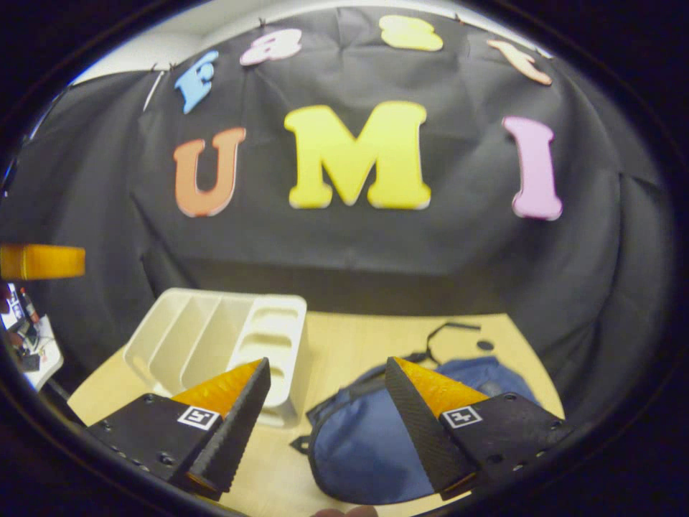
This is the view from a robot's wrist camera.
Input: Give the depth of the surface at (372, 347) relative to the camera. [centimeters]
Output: 56 centimeters
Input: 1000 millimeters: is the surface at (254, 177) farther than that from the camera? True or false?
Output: false
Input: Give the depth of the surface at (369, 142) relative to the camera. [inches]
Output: 20 inches
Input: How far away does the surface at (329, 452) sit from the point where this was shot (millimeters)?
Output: 248 millimeters
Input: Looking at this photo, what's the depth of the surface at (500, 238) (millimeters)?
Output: 524 millimeters
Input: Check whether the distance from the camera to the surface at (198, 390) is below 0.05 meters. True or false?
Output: false
